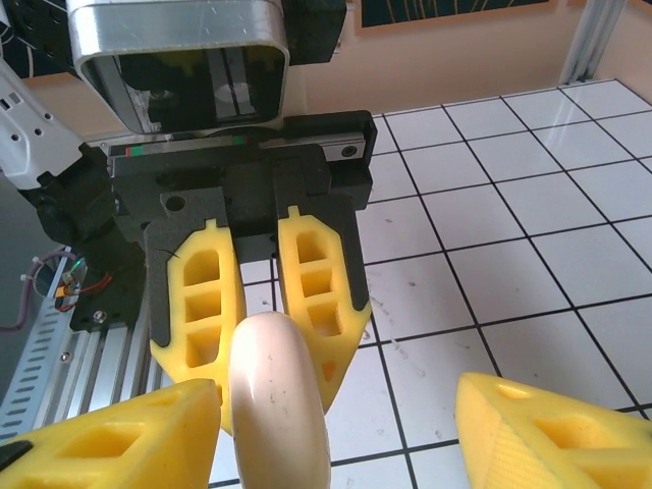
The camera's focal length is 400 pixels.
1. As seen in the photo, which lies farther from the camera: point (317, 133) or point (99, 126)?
point (99, 126)
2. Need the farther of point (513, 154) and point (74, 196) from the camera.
point (513, 154)
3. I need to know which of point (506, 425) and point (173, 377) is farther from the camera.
point (173, 377)
